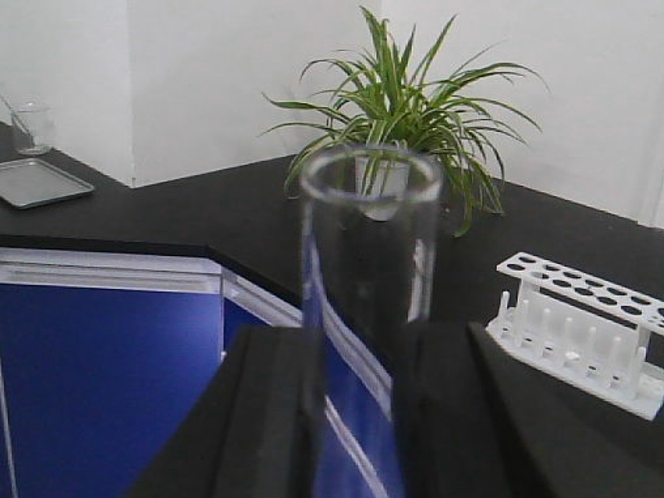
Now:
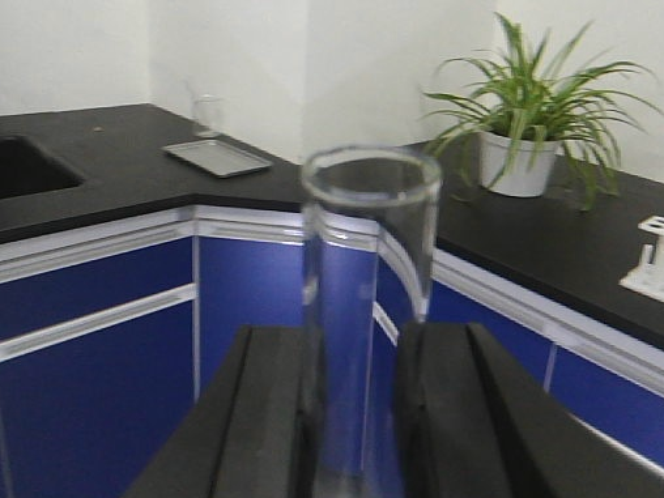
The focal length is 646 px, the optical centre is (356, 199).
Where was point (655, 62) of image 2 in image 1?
[544, 62]
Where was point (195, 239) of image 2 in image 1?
out of view
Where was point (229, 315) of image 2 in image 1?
[40, 375]
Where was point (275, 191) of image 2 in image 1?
[86, 225]
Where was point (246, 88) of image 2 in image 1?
[74, 96]
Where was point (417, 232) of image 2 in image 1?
moved
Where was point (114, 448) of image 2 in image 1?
out of view
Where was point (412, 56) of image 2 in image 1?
[276, 57]
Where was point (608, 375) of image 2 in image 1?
hidden
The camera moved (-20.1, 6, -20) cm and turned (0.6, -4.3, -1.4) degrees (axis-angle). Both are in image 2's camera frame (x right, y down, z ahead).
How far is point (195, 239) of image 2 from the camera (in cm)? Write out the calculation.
Same point in image 1: out of view, so can't triangulate
Depth by eye: about 131.2 cm
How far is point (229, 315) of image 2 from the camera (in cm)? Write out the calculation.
Same point in image 1: (40, 375)
Lens distortion: small
Corrected for the turn = (40, 375) rotated by (-0.6, 4.3, 1.4) degrees = (93, 369)
Parallax in x = 93 - 229 = -136 px
Pixels from centre = 93 - 356 = -263 px
Depth = (focal length * move right - pixels from centre * move ahead) / parallax = (646 * (-20.1) - (-263) * (-20)) / (-136) = (-12984.6 - 5260) / (-136) = -18244.6 / (-136) = 134.2 cm
